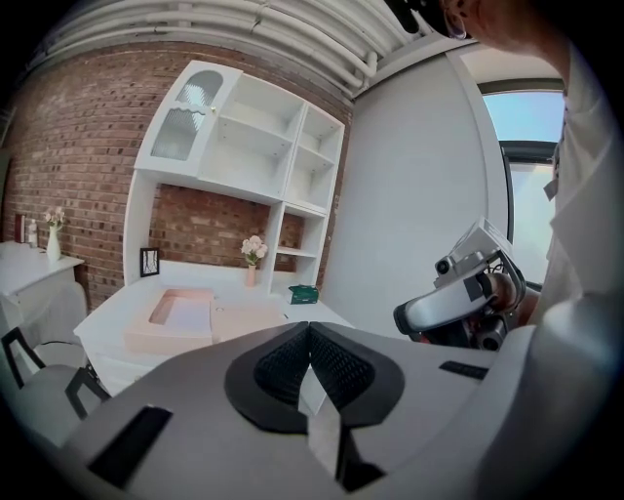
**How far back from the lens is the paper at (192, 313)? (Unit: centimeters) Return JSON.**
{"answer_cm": 42.4}

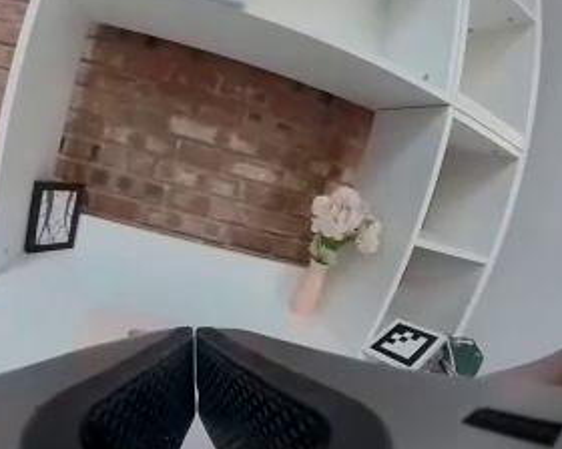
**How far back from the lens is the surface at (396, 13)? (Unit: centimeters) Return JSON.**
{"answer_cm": 63.5}

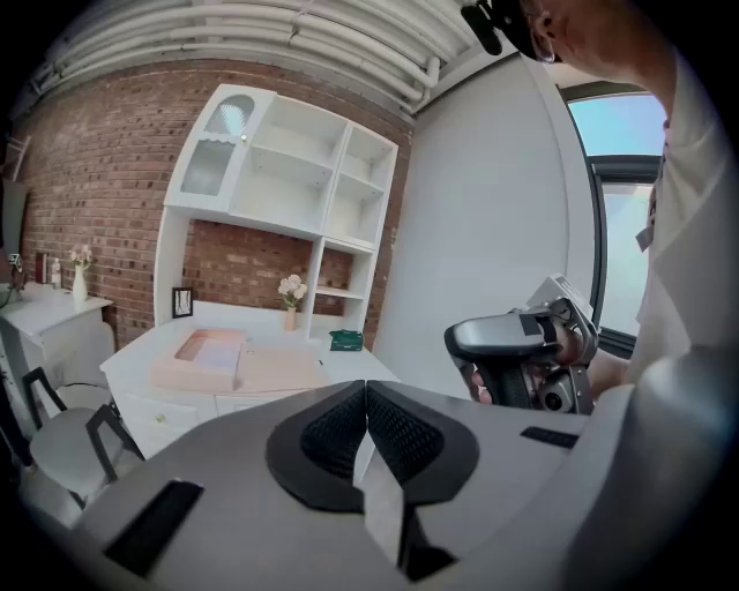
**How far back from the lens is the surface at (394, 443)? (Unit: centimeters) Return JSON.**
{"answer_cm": 7.5}

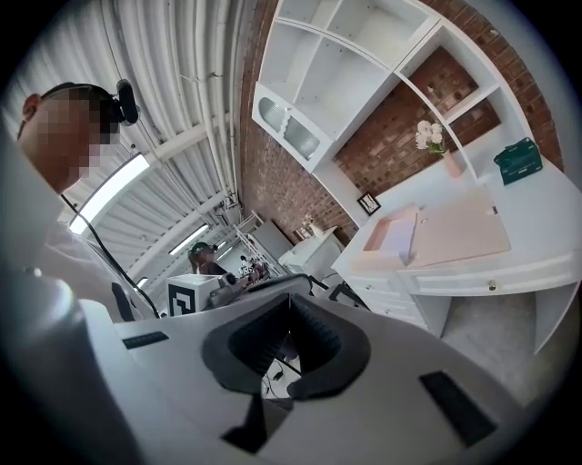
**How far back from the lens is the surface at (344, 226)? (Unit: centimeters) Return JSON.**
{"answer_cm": 147.7}

